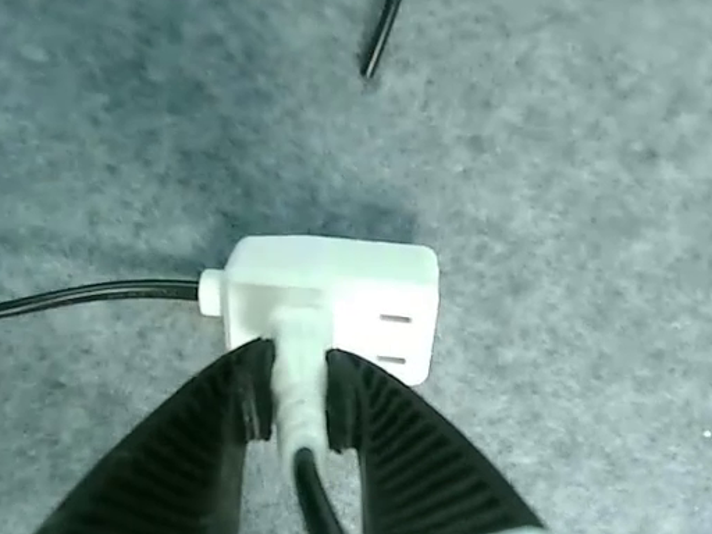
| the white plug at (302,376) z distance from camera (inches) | 4.7 |
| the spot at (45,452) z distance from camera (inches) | 7.4 |
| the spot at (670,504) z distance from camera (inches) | 8.0 |
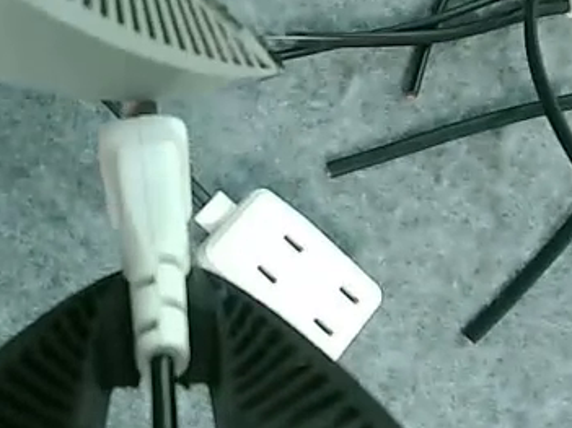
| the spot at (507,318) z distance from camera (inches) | 9.4 |
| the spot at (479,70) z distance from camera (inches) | 9.7 |
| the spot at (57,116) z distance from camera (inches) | 8.5 |
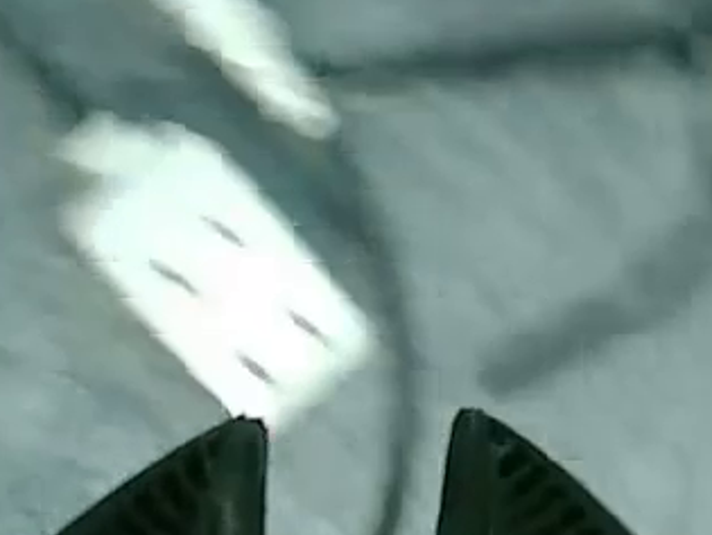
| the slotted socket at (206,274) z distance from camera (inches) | 7.9 |
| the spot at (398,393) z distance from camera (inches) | 8.4 |
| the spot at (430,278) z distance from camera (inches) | 8.2 |
